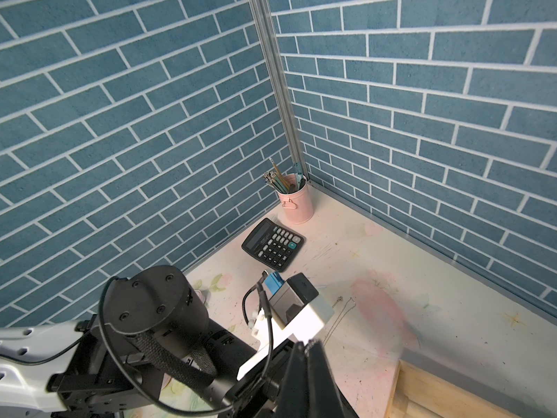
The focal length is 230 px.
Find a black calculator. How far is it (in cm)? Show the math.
Position in the image: (272, 242)
Endpoints: (252, 231), (294, 257)
Apparent size = √((294 - 252)² + (257 - 231)²) = 49 px
Real size ≈ 14.9 cm
Distance from the camera = focal length × real size / apparent size = 230 × 14.9 / 49 = 69.9 cm
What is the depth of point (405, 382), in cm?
42.0
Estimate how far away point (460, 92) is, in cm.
36.6
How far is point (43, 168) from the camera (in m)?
0.461
